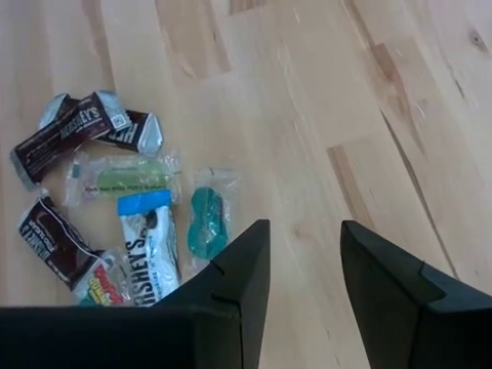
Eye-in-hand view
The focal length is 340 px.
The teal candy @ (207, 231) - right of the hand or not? No
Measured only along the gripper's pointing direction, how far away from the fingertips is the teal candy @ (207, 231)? 0.081 metres
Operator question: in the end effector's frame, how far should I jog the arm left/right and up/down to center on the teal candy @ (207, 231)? Left: 0.055 metres, then down: 0.041 metres
